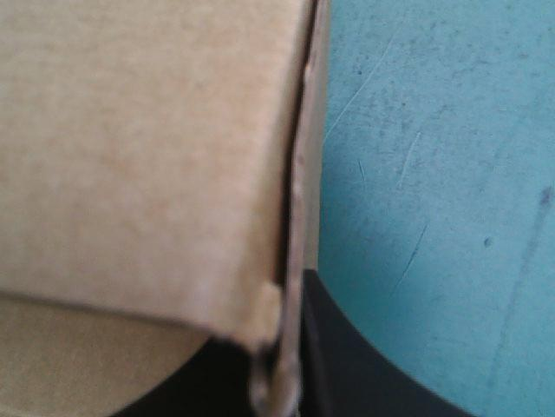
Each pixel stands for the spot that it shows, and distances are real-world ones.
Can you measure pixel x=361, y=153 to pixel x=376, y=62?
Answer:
5.4 cm.
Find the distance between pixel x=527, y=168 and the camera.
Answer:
23.1 cm.
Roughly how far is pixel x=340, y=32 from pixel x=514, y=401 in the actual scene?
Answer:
22.2 cm.
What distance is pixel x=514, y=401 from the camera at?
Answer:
22.0 cm.
